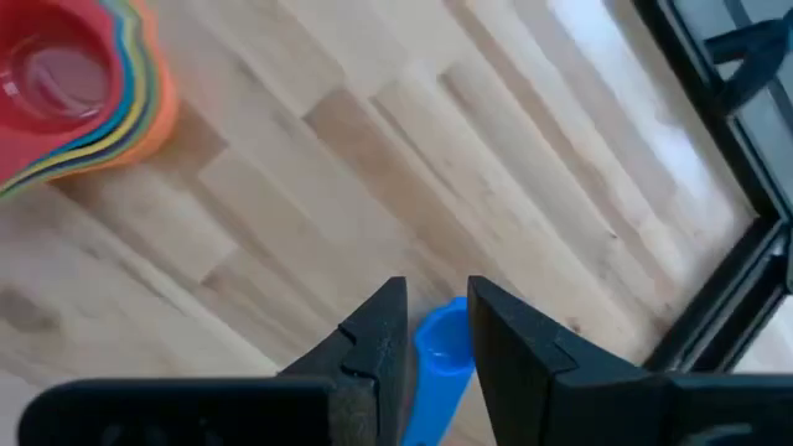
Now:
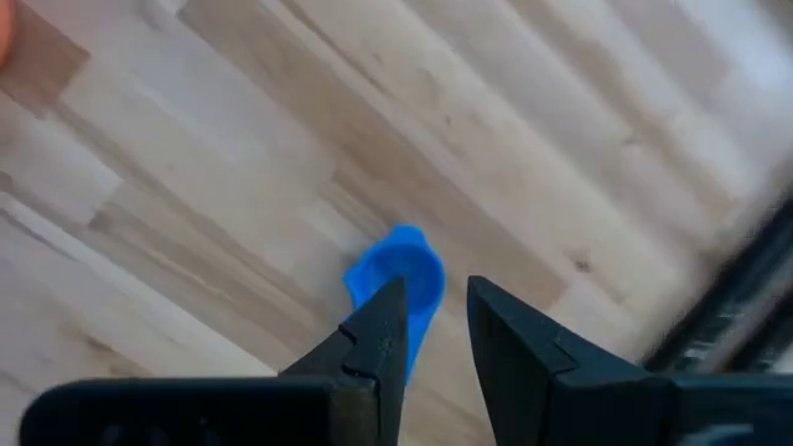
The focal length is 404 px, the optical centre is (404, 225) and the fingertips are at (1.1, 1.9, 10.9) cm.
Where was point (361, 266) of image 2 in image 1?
[423, 330]
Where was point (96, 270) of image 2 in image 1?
[201, 322]
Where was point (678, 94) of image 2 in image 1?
[645, 206]
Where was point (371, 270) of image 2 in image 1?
[431, 334]
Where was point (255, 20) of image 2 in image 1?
[362, 127]
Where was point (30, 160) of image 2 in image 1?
[163, 224]
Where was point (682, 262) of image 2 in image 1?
[642, 326]
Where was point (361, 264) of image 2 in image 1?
[423, 328]
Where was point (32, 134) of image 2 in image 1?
[170, 203]
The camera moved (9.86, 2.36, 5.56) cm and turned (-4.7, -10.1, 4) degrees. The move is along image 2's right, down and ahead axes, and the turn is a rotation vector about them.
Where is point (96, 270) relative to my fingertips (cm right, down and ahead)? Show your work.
In image 1: (201, 322)
Lens distortion: small
Corrected for the turn = (201, 322) rotated by (4.7, 10.1, -4) degrees = (292, 293)
Disparity in x = 292 - 96 = 196 px
Pixels from centre = 292 - 404 = -112 px
Depth = (focal length · move right - pixels from centre · move ahead) / disparity = (404 · 9.86 - (-112) · 5.56) / 196 = (3983.44 - (-622.72)) / 196 = 4606.16 / 196 = 23.5 cm
Right of the camera ≈ -18.2 cm
Down from the camera ≈ 2.7 cm
From the fingertips = (right, down, depth) - fingertips = (-18.2, 2.7, 23.5) - (1.1, 1.9, 10.9) = (-19.3, 0.8, 12.6) cm
Between the fingers? no
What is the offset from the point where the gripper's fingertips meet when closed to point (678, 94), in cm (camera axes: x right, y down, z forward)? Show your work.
In image 1: (645, 206)
Lens distortion: small
Corrected for the turn = (645, 206) rotated by (4.7, 10.1, -4) degrees = (754, 146)
Disparity in x = 754 - 678 = 76 px
Pixels from centre = 754 - 404 = 350 px
Depth = (focal length · move right - pixels from centre · move ahead) / disparity = (404 · 9.86 - 350 · 5.56) / 76 = (3983.44 - 1946) / 76 = 2037.44 / 76 = 26.8 cm
Right of the camera ≈ 18.4 cm
Down from the camera ≈ -8.7 cm
From the fingertips = (right, down, depth) - fingertips = (18.4, -8.7, 26.8) - (1.1, 1.9, 10.9) = (17.3, -10.6, 15.9) cm
Between the fingers? no
